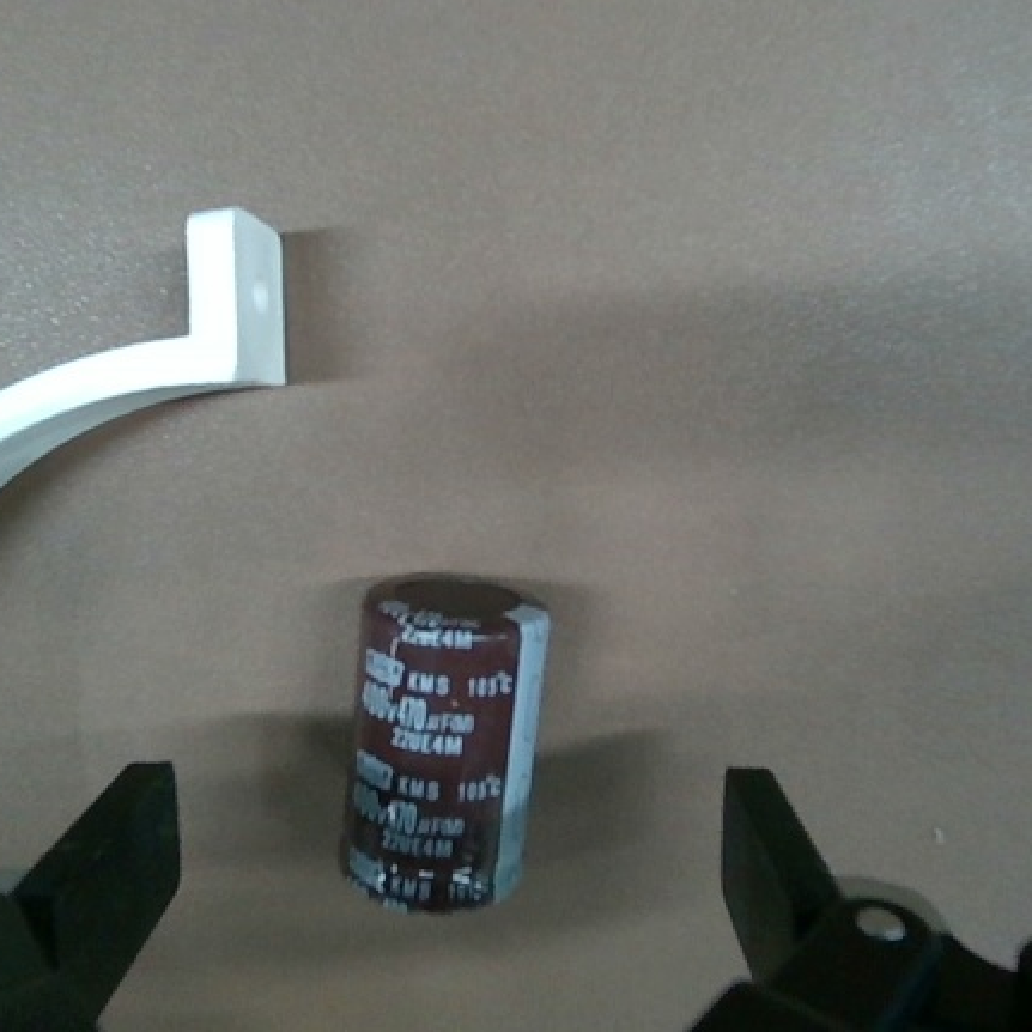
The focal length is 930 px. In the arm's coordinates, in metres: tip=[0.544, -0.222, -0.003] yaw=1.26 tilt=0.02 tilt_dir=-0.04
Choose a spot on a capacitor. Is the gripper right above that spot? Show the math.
Capacitor: at (444, 745)
Going straight down, the gripper lands at: (449, 818)
Offset right in the image ~ 0.002 m
Offset up in the image ~ 0.025 m
Image right, in the arm's axes = (cos(yaw), sin(yaw)) = (cos(1.26), sin(1.26)) = (0.306, 0.952)
Image up, in the arm's axes = (-sin(yaw), cos(yaw)) = (-0.952, 0.306)
Move = offset right * image right + offset up * image up = 0.002 * (0.306, 0.952) + 0.025 * (-0.952, 0.306) = (-0.023, 0.010) m
Target = tip + move = (0.544, -0.222) + (-0.023, 0.010) = (0.521, -0.212) m
Distance to move = sqrt((-0.023)**2 + 0.010**2) = 0.025 m
Lined up (within 0.02 m)? 0.025 >= 0.02, so no
